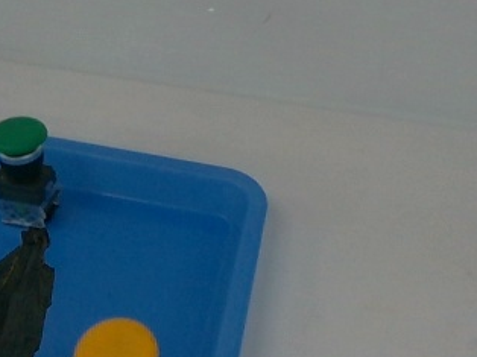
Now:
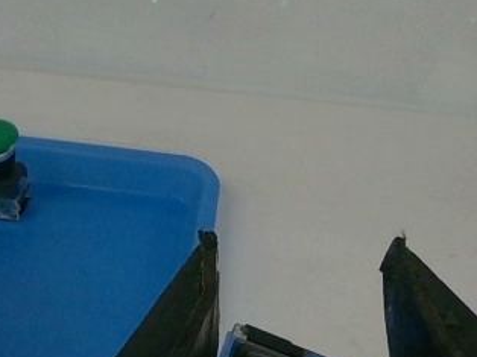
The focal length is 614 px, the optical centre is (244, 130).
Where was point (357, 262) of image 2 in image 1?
[422, 301]
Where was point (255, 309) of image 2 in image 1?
[302, 349]
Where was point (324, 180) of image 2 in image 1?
[385, 204]
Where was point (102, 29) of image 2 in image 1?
[150, 30]
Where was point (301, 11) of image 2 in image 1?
[366, 17]
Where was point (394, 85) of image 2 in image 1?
[467, 103]
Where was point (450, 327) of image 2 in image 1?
on the gripper
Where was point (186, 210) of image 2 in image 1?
[227, 229]
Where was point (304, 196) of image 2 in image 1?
[362, 222]
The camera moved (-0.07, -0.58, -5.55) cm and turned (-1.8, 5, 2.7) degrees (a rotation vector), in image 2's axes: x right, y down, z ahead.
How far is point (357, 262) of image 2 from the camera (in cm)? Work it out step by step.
In image 1: (422, 301)
Lens distortion: small
With the camera's turn undone = (422, 301) rotated by (1.8, -5, -2.7) degrees = (371, 270)
Shift in x = 371 - 357 = 14 px
Pixels from centre = 371 - 244 = 127 px
Depth = (focal length * move right - pixels from centre * move ahead) / shift = (614 * (-0.07) - 127 * (-5.55)) / 14 = (-42.98 - (-704.85)) / 14 = 661.87 / 14 = 47.3 cm
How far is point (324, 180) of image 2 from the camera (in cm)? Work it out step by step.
In image 1: (385, 204)
Lens distortion: small
With the camera's turn undone = (385, 204) rotated by (1.8, -5, -2.7) degrees = (332, 178)
Shift in x = 332 - 324 = 8 px, too small to triangulate
Depth ≈ 55.8 cm
